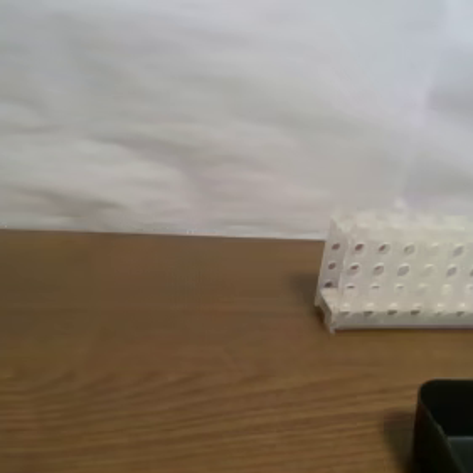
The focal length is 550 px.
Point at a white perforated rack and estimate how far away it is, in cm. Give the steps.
Pixel: (418, 270)
Opposite edges: (430, 216), (430, 327)
Apparent size = 327 - 216 = 111 px
Physical size ≈ 9.9 cm
Depth = focal length · physical size / apparent size = 550 · 9.9 / 111 = 49.1 cm
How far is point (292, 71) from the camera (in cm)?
55.4
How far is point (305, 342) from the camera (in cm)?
46.0
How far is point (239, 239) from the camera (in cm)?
63.3
